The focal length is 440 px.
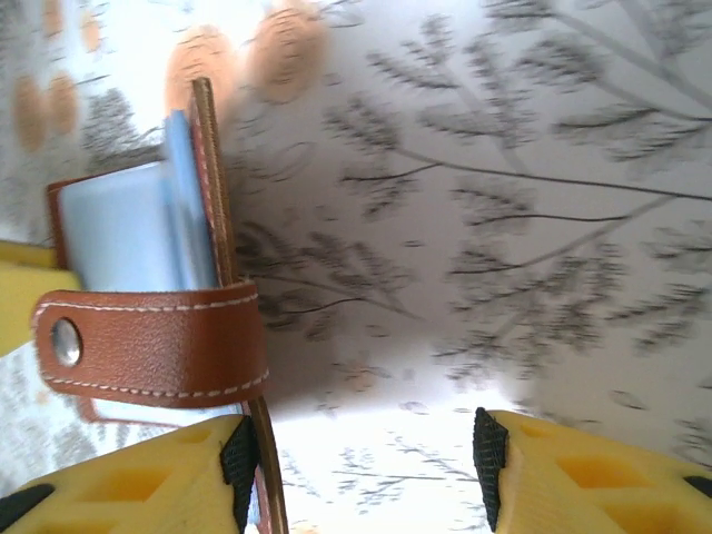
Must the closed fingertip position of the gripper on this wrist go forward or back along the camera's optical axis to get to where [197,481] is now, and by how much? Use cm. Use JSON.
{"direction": "back", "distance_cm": 2.9}

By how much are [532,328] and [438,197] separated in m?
0.038

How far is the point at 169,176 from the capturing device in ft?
0.456

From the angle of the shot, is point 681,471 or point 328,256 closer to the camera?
point 681,471

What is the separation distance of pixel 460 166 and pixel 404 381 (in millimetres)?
59

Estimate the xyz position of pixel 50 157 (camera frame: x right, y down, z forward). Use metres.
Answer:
(-0.160, -0.057, 0.223)

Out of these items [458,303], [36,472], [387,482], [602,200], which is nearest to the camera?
[602,200]

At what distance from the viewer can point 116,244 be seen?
163mm

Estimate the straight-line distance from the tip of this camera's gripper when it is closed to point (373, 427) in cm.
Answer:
3.7

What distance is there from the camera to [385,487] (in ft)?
0.422

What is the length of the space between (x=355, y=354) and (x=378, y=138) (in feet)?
0.201

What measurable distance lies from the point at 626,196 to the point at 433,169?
0.042 m

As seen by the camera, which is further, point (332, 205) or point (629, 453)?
point (332, 205)

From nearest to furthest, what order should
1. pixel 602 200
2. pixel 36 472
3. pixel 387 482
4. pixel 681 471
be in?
pixel 681 471 < pixel 602 200 < pixel 387 482 < pixel 36 472

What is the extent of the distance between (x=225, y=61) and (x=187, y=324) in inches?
4.06

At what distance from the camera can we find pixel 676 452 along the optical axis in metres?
0.086

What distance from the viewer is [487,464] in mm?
86

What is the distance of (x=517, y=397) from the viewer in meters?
0.102

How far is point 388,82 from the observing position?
0.361ft

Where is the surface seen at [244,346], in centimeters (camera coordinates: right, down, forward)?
(-2.1, 1.5, 8.0)

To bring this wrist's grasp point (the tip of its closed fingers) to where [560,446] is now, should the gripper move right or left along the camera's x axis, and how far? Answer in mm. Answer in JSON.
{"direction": "right", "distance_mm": 32}

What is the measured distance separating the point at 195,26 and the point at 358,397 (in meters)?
0.135

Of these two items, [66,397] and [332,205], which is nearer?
[332,205]

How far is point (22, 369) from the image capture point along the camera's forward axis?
0.290 metres

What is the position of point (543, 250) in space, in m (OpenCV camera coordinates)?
(0.040, -0.003, 0.095)

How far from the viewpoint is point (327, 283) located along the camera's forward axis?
0.130 m

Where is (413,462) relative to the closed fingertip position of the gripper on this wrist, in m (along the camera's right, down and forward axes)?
(0.014, 0.019, 0.029)
